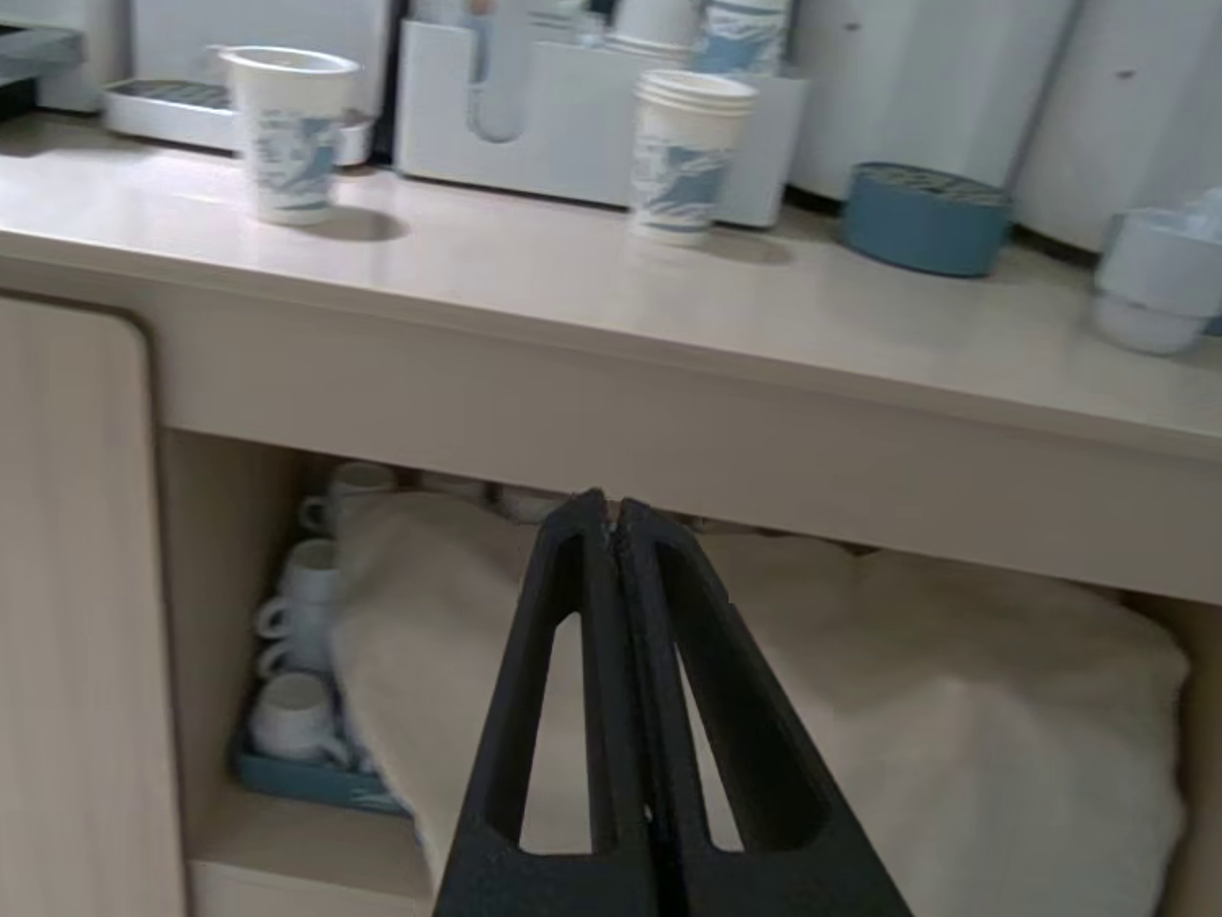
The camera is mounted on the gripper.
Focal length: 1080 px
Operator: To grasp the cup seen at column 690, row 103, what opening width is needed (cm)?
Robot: 6.3
